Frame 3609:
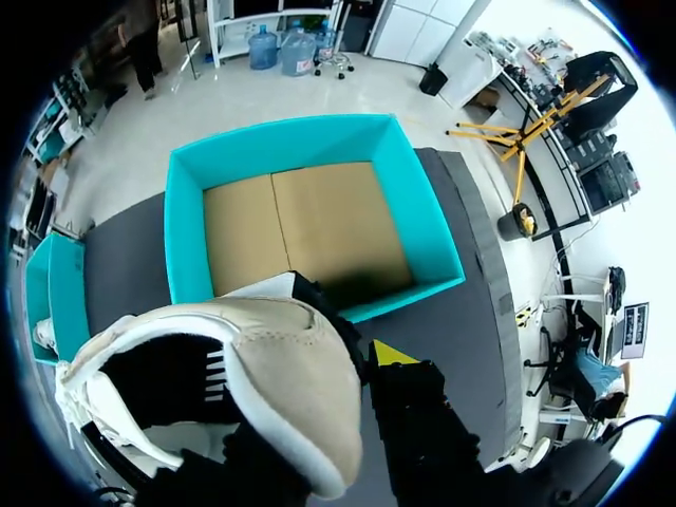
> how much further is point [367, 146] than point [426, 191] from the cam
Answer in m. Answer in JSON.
{"estimate_m": 0.075}
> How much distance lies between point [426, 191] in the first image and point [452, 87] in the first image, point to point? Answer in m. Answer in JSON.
{"estimate_m": 2.446}
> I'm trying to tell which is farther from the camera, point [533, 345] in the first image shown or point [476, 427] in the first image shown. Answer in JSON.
{"estimate": "point [533, 345] in the first image shown"}
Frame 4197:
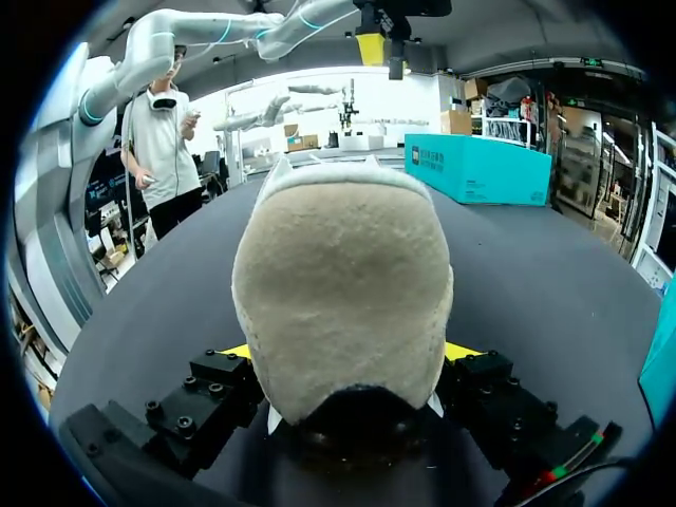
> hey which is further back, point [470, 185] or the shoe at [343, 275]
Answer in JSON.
{"estimate": "point [470, 185]"}
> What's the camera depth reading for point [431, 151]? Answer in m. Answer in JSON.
{"estimate_m": 0.479}
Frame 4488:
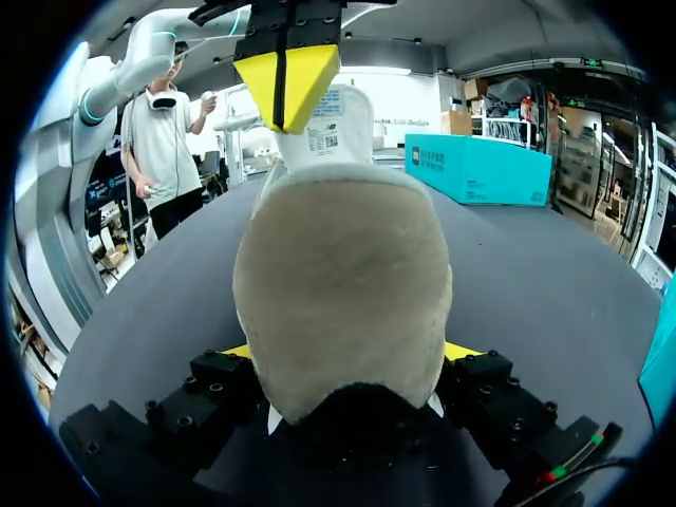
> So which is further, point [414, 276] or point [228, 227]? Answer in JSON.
{"estimate": "point [228, 227]"}
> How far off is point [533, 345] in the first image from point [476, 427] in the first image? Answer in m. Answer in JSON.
{"estimate_m": 1.772}
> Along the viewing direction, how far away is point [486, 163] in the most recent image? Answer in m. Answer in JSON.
{"estimate_m": 0.351}
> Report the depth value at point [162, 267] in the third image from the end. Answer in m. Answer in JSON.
{"estimate_m": 0.306}
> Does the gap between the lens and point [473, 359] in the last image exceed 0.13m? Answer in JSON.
{"estimate": false}
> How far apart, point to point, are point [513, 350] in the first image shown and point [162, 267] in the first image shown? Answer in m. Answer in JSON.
{"estimate_m": 0.845}
